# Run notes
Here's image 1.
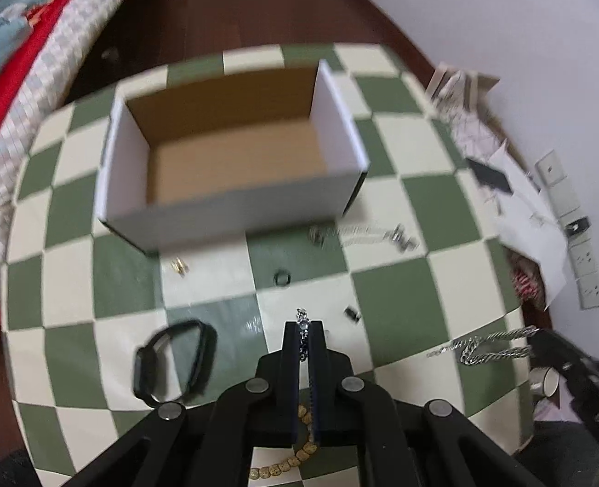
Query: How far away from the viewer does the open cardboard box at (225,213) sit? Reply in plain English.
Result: The range from the camera to the open cardboard box at (225,213) is 7.6 in.
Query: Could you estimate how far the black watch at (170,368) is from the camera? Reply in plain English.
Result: In camera coordinates, the black watch at (170,368) has a depth of 7.5 in.
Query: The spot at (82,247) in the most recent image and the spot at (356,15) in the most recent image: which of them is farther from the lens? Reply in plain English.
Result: Of the two, the spot at (82,247) in the most recent image and the spot at (356,15) in the most recent image, the farther is the spot at (356,15) in the most recent image.
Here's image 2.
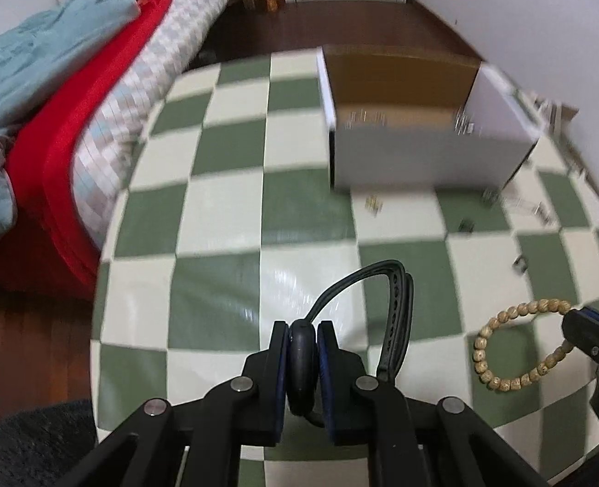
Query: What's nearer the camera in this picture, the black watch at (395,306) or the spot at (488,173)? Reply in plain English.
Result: Looking at the black watch at (395,306) and the spot at (488,173), what sits nearer the lens is the black watch at (395,306).
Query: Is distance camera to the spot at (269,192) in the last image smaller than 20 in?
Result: Yes
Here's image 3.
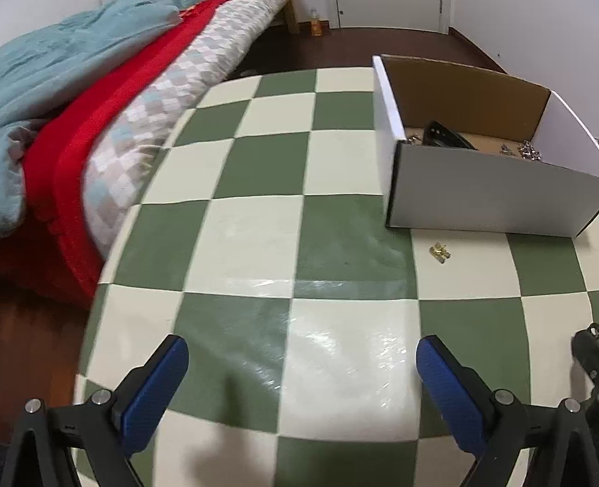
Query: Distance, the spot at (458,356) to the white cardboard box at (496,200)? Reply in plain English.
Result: The white cardboard box at (496,200) lies at a distance from the spot at (458,356) of about 3.8 in.
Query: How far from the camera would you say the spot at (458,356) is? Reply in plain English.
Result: The spot at (458,356) appears at a camera distance of 5.2 in.
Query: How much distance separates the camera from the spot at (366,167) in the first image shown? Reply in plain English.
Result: From where the picture was taken, the spot at (366,167) in the first image shown is about 6.9 in away.
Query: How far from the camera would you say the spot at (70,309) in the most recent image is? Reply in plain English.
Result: The camera is separated from the spot at (70,309) in the most recent image by 27.9 in.
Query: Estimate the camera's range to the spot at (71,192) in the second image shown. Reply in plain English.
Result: Measured from the camera, the spot at (71,192) in the second image shown is 10.9 in away.
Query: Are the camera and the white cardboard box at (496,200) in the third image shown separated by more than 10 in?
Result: No
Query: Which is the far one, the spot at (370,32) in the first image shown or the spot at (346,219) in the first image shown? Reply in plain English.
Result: Of the pair the spot at (370,32) in the first image shown and the spot at (346,219) in the first image shown, the one farther out is the spot at (370,32) in the first image shown.
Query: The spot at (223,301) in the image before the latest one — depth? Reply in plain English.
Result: The depth of the spot at (223,301) in the image before the latest one is 8.2 in.
